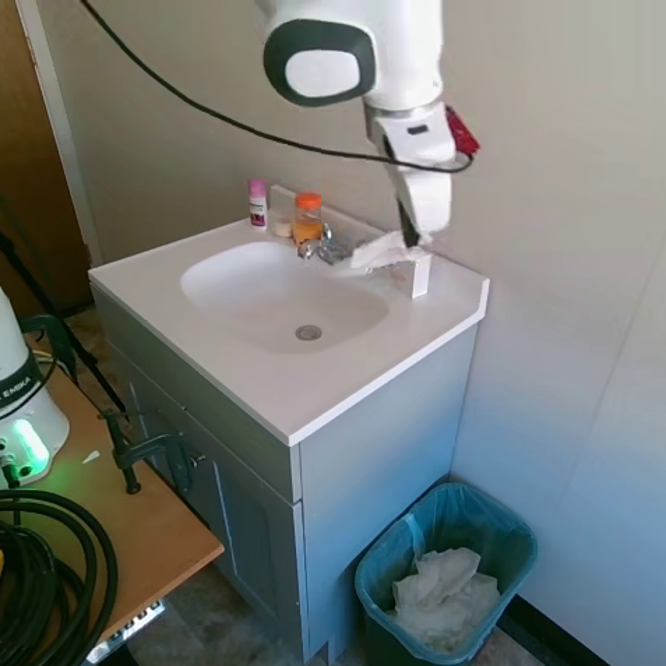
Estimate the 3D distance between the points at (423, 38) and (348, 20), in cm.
7.3
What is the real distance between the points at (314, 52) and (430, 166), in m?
0.160
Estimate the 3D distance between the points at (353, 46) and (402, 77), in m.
0.062
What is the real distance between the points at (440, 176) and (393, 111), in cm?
8.4
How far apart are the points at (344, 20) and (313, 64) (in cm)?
4.8
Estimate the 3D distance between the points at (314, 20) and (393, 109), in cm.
11.4
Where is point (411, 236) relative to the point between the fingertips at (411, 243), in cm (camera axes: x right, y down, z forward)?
-0.2, -0.6, -2.3
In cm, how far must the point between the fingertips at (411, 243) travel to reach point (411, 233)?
2.9
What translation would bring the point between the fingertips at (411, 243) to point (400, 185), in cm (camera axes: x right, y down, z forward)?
-2.3, -5.0, -11.6
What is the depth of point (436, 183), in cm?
58.5
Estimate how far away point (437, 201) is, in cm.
59.8
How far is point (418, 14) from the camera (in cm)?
50.6
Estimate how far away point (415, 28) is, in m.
0.513
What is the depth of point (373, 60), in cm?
52.7
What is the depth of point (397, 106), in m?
0.568
